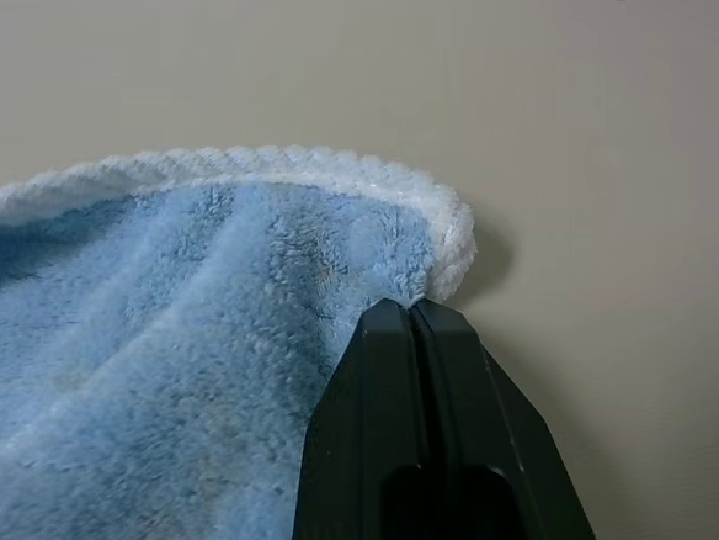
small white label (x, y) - Small white label not found
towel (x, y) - (x=209, y=290)
